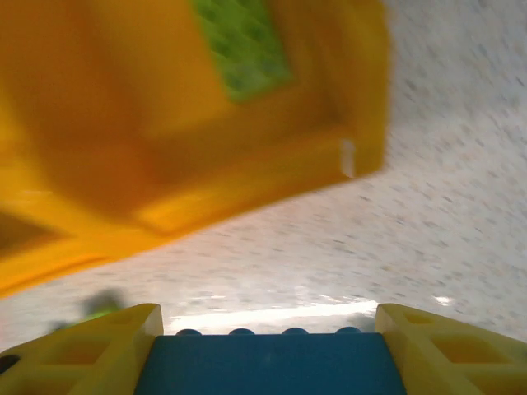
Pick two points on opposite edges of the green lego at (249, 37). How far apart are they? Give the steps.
Physical span ≈ 3.2 cm
Edges: (211, 53), (275, 28)
Span in pixels = √((275 − 211)² + (53 − 28)²) = 69 px
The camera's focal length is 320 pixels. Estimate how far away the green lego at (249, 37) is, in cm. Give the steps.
Distance from the camera = focal length × physical span / span in pixels = 320 × 3.2 / 69 = 14.8 cm
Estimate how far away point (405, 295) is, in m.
0.18
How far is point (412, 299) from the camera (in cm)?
17.8
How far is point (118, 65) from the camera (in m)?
0.17
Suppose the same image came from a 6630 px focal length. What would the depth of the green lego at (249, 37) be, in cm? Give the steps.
Distance from the camera = focal length × physical span / span in pixels = 6630 × 3.2 / 69 = 307.5 cm
